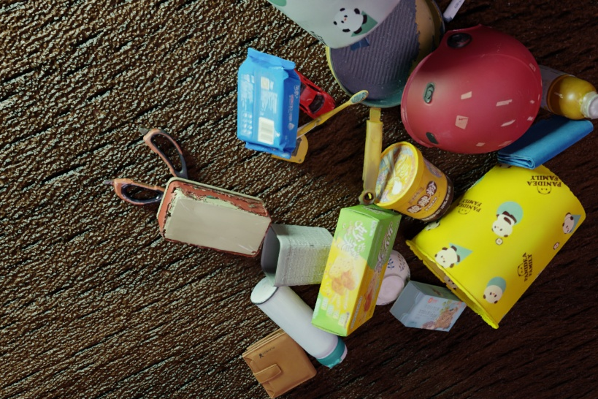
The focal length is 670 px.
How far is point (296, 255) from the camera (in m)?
1.13
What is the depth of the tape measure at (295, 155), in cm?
110.5
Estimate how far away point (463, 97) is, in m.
1.02
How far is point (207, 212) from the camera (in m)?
1.04
